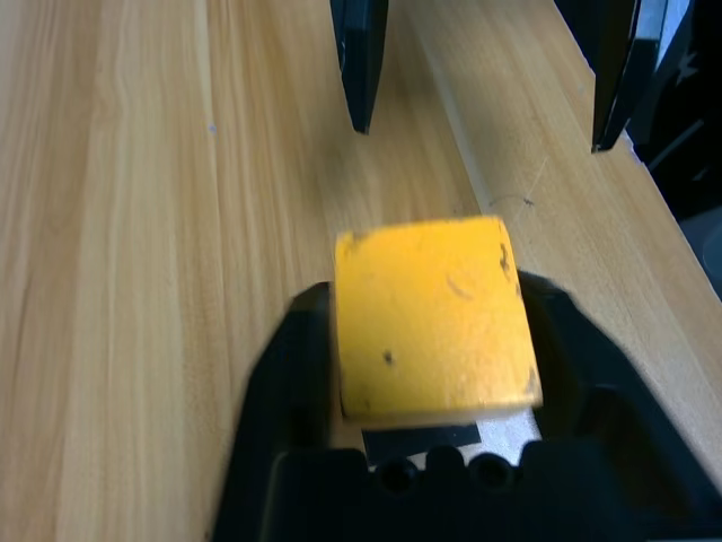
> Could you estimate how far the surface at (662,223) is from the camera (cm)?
23.4 centimetres
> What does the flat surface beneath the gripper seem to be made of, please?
It seems to be made of wood.
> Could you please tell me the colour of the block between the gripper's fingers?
Yellow-orange
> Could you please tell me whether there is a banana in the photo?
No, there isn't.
